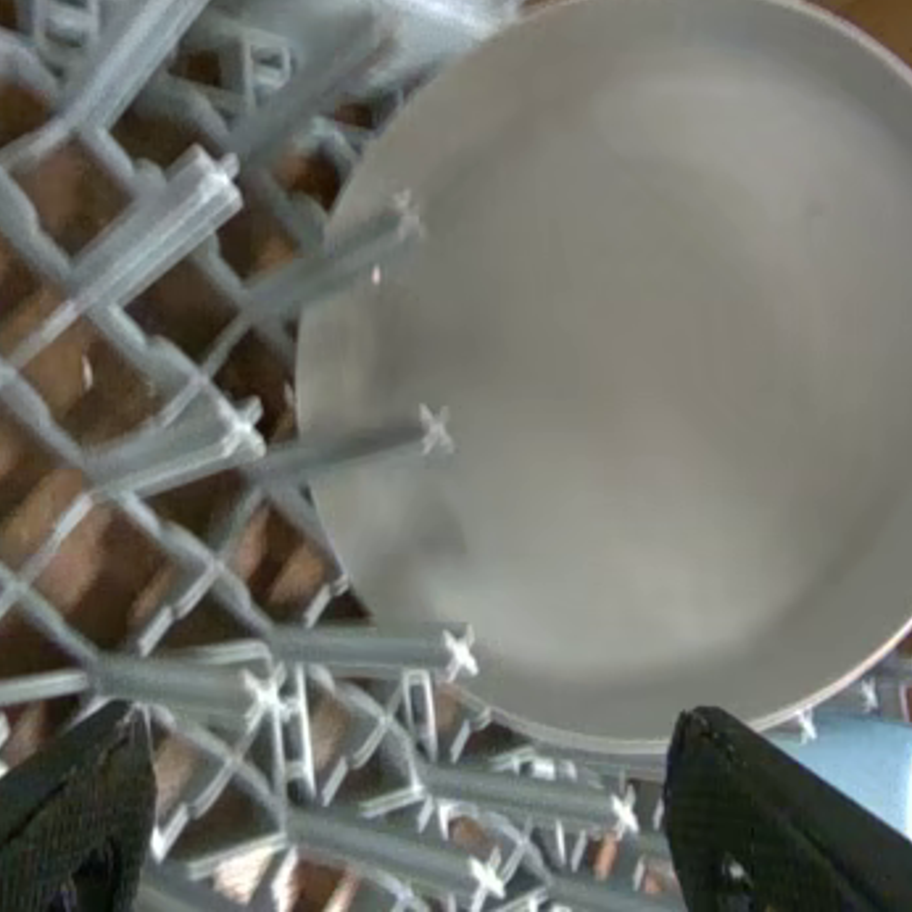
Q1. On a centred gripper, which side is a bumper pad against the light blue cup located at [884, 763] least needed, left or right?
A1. left

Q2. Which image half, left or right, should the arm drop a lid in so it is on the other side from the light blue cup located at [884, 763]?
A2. left

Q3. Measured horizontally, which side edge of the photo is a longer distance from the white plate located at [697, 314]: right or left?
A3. left

